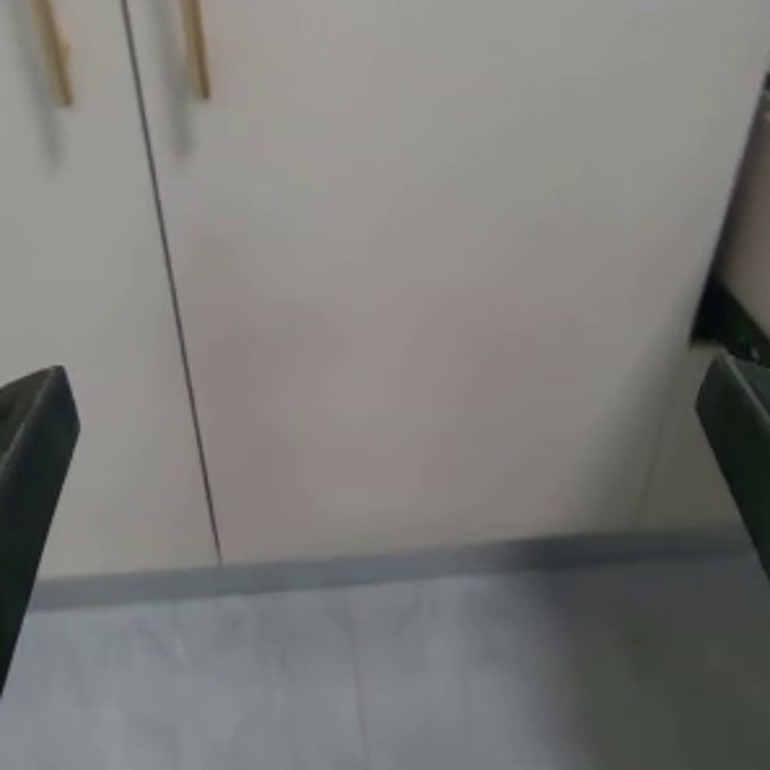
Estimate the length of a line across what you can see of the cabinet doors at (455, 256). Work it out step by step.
Physical span ~ 38.8 cm
Opposite edges: (172, 256), (706, 256)
Span in the image = 706 - 172 = 534 px
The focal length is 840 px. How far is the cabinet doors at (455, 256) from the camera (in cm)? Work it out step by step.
Depth = focal length * physical span / span in the image = 840 * 38.8 / 534 = 61.0 cm
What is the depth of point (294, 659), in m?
0.83
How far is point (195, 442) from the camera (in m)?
0.68
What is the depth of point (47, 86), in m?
0.48
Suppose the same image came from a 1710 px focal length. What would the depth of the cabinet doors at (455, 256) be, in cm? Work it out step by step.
Depth = focal length * physical span / span in the image = 1710 * 38.8 / 534 = 124.2 cm
